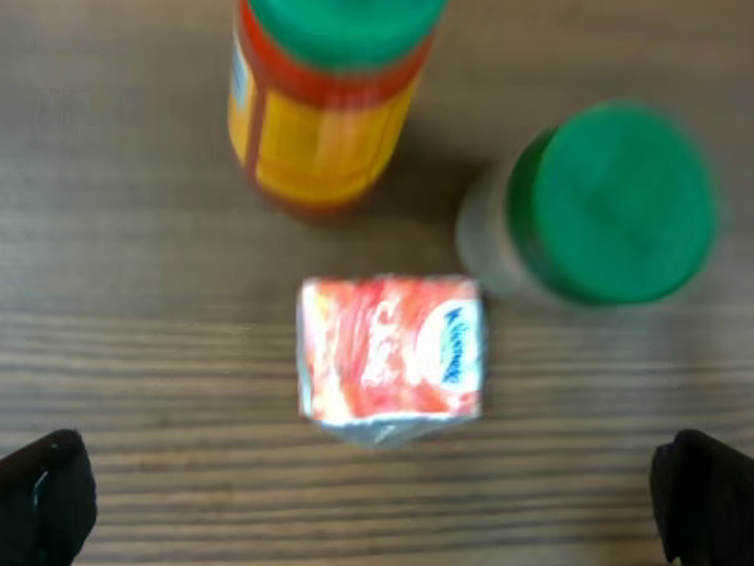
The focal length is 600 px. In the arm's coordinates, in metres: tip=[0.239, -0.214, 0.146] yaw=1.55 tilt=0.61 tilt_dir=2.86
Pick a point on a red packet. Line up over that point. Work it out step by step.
Red packet: at (390, 330)
Where the gripper would land: (317, 385)
Offset right in the image ≈ 0.026 m
Offset up in the image ≈ 0.020 m
Image right, in the arm's axes = (cos(yaw), sin(yaw)) = (cos(1.55), sin(1.55)) = (0.021, 1.000)
Image up, in the arm's axes = (-sin(yaw), cos(yaw)) = (-1.000, 0.021)
Move = offset right × image right + offset up × image up = 0.026 × (0.021, 1.000) + 0.020 × (-1.000, 0.021) = (-0.019, 0.026) m
Target = tip + move = (0.239, -0.214) + (-0.019, 0.026) = (0.220, -0.188) m
Length of the move = √((-0.019)² + 0.026²) = 0.032 m
Lined up already (within 0.02 m)? 0.032 ≥ 0.02, so no
